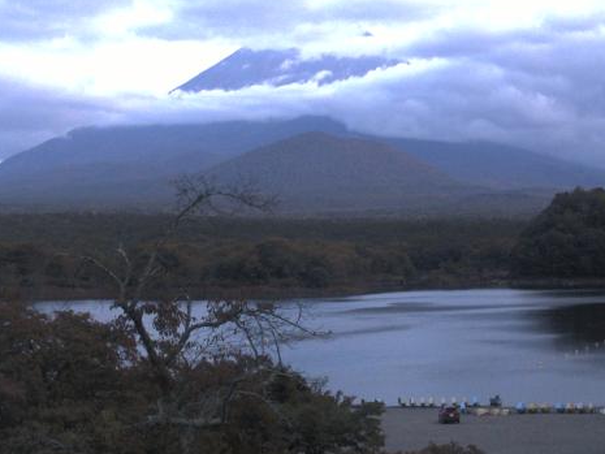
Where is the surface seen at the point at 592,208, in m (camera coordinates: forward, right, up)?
(70.37, 18.18, 1.13)

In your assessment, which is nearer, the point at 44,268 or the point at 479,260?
the point at 44,268

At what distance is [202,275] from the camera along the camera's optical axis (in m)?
51.5

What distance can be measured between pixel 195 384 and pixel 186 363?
7.3 inches

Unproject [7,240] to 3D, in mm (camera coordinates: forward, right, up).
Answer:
(61240, -15776, -686)

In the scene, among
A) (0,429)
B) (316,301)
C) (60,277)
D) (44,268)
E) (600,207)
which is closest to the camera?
(0,429)

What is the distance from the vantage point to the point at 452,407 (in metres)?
22.4

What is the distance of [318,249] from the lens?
2592 inches

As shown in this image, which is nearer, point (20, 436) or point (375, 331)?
point (20, 436)

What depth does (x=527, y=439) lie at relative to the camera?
64.3ft

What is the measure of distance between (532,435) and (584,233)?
159 ft

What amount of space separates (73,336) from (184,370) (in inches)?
76.0

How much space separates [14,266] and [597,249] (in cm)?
3540

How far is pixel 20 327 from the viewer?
31.9ft

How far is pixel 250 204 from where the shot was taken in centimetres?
646

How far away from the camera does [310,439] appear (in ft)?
36.2

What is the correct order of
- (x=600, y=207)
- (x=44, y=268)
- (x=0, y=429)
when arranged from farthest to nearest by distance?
(x=600, y=207) > (x=44, y=268) > (x=0, y=429)

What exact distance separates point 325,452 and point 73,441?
475 centimetres

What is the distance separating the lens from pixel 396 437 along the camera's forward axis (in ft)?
64.5

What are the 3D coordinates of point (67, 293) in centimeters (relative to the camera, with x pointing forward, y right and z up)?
(2043, -420, -118)

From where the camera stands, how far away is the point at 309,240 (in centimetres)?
7434

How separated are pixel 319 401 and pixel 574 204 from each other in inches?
2456

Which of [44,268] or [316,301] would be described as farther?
[316,301]
